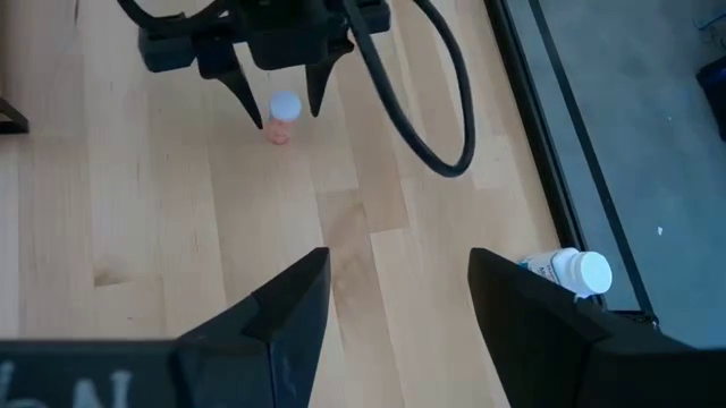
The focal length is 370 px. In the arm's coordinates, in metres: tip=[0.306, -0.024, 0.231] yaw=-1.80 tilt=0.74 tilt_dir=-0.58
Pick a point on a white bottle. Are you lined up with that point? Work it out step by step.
White bottle: at (579, 270)
Where the gripper would land if lowered vertically: (294, 303)
Offset right in the image ≈ 0.253 m
Offset up in the image ≈ 0.031 m
Image right, in the arm's axes = (cos(yaw), sin(yaw)) = (cos(-1.80), sin(-1.80)) = (-0.227, -0.974)
Image up, in the arm's axes = (-sin(yaw), cos(yaw)) = (0.974, -0.227)
Move = offset right × image right + offset up × image up = 0.253 × (-0.227, -0.974) + 0.031 × (0.974, -0.227) = (-0.027, -0.253) m
Target = tip + move = (0.306, -0.024) + (-0.027, -0.253) = (0.279, -0.277) m
Length of the move = √((-0.027)² + (-0.253)²) = 0.254 m
Lined up (within 0.02 m)? 0.254 ≥ 0.02, so no
